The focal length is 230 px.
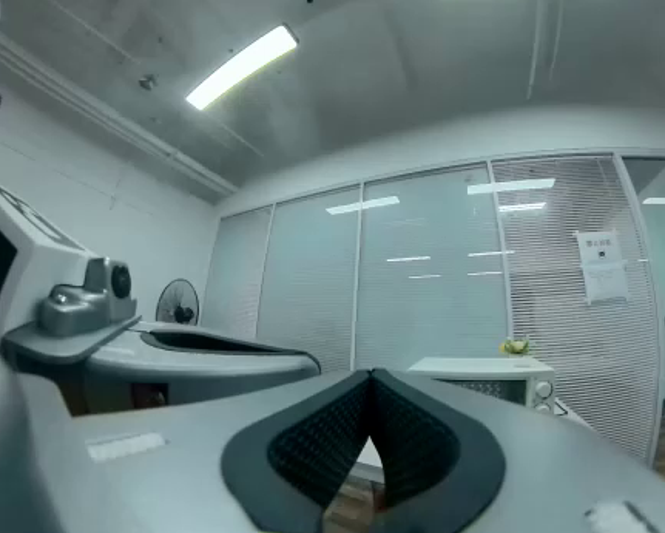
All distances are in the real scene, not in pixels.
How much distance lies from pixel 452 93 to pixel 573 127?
1.18 meters

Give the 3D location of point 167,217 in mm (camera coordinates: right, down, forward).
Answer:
(-2130, -598, 2707)

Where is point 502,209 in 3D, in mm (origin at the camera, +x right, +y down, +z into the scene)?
(1187, -401, 1342)

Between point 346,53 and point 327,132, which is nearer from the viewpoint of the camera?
point 346,53

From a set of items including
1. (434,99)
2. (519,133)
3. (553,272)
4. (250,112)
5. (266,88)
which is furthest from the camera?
(250,112)

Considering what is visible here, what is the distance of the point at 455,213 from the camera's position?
1529mm

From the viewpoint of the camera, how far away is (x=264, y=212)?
269.0cm

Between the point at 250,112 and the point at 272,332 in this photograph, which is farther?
the point at 250,112

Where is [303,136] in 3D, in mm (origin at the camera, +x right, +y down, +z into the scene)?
(-405, -1608, 2688)

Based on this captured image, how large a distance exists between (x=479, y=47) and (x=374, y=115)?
1.31 metres

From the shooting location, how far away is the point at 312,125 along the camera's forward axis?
265.0 cm

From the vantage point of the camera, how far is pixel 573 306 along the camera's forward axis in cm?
97.1

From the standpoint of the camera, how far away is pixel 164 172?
105.91 inches

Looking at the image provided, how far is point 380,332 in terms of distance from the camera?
1640 millimetres

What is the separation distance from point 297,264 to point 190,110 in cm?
253.9

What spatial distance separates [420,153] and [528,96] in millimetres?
1172

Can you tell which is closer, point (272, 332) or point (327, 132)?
point (272, 332)

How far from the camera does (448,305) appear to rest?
142.7cm

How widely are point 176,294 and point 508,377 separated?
123.76 inches

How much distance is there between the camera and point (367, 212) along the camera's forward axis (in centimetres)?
193.7

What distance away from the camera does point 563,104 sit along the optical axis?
113.0cm

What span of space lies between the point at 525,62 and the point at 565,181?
1.49 meters

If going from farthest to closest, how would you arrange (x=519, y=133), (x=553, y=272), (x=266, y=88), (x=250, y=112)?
1. (x=250, y=112)
2. (x=266, y=88)
3. (x=519, y=133)
4. (x=553, y=272)
